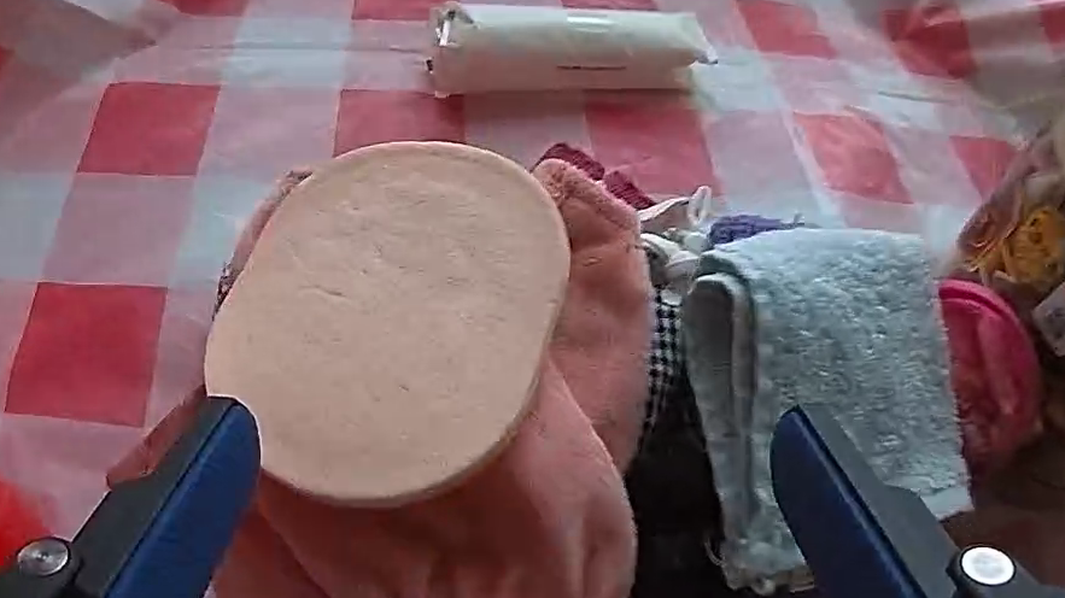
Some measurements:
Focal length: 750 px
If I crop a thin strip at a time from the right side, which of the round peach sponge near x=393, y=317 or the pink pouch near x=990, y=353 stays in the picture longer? the round peach sponge
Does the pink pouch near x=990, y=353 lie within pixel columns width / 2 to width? yes
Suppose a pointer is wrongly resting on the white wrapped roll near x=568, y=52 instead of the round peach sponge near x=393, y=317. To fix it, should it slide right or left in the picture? left
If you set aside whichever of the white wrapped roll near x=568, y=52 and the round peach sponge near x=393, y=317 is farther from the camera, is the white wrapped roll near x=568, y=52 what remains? no
